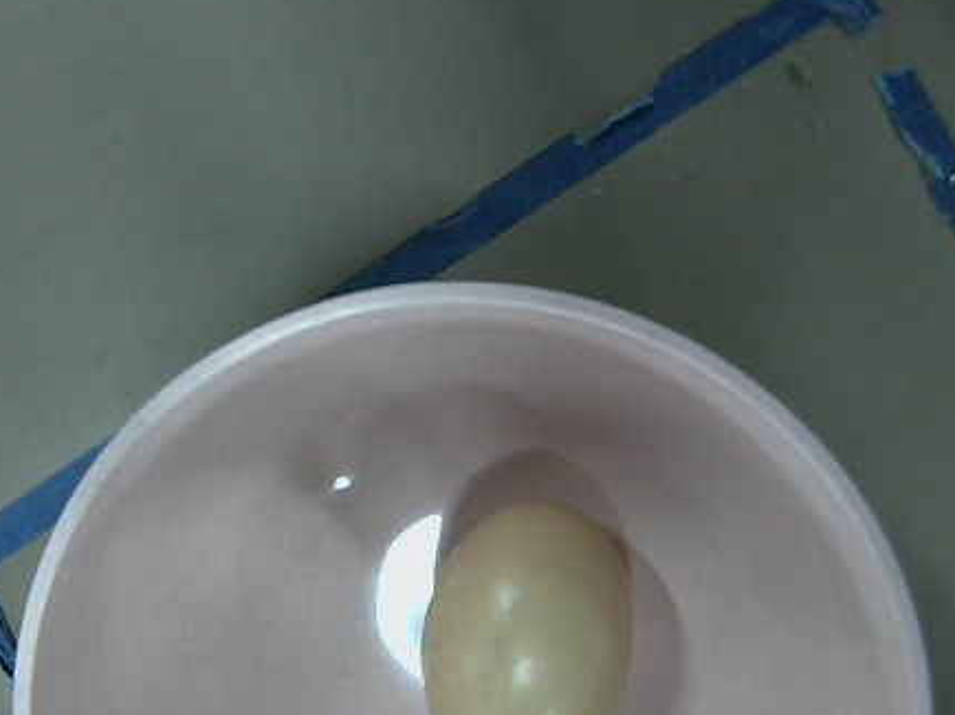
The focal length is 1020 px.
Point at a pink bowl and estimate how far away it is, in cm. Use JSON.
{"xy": [234, 579], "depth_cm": 21.1}
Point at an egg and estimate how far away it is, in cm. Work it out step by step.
Position in the image: (527, 628)
Opposite edges: (423, 641), (630, 641)
Span in pixels = 630 - 423 = 207 px
True span ~ 4.1 cm
Distance from the camera = focal length * true span / span in pixels = 1020 * 4.1 / 207 = 20.2 cm
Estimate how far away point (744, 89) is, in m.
0.22
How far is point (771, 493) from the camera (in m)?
0.18
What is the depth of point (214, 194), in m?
0.22
